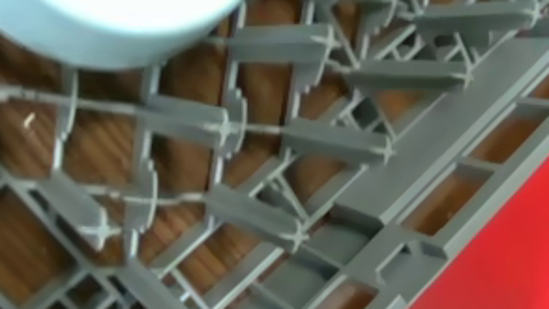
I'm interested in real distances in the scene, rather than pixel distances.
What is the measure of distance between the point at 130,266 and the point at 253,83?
11.1cm

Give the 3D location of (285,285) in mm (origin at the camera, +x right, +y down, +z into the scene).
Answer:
(6, 67, 304)

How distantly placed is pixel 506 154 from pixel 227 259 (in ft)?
0.503

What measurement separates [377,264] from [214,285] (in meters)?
0.093

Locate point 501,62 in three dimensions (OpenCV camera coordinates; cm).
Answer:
(13.4, -5.4, 35.5)

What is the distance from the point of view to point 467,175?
0.978 feet

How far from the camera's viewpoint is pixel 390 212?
11.75 inches

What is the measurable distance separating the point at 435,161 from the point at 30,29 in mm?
200

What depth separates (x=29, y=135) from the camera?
26.9cm

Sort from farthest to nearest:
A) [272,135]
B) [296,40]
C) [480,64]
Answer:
1. [480,64]
2. [272,135]
3. [296,40]

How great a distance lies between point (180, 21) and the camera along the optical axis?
0.651ft

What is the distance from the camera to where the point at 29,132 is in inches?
10.60

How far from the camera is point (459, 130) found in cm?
32.2

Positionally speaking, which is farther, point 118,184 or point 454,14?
point 454,14

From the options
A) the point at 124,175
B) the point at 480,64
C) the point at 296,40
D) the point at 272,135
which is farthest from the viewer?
the point at 480,64

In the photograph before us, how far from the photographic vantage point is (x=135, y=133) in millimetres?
290

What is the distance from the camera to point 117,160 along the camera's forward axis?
290mm

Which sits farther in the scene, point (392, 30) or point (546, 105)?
point (392, 30)

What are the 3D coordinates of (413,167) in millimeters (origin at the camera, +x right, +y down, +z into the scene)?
(74, 7, 318)

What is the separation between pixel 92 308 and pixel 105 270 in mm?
19

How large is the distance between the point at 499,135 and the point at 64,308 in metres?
0.230

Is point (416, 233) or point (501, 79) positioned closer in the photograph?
point (416, 233)

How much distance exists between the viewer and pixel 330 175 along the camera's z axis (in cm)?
34.7
